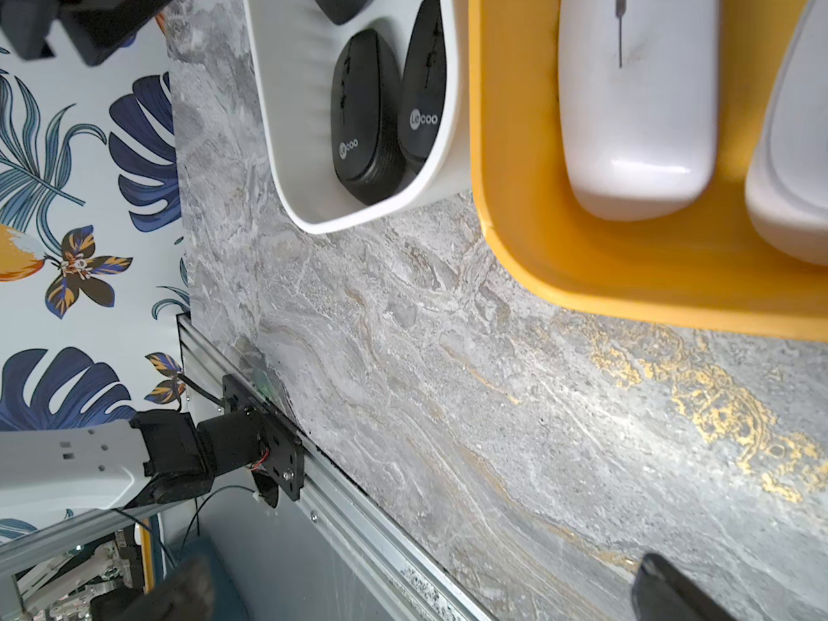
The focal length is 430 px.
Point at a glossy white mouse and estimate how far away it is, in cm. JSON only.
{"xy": [640, 10], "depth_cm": 14.5}
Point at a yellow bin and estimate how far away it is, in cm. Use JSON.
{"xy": [687, 268], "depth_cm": 16.3}
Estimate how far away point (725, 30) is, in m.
0.155
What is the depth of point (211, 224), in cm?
53.0
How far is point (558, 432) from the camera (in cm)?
23.6
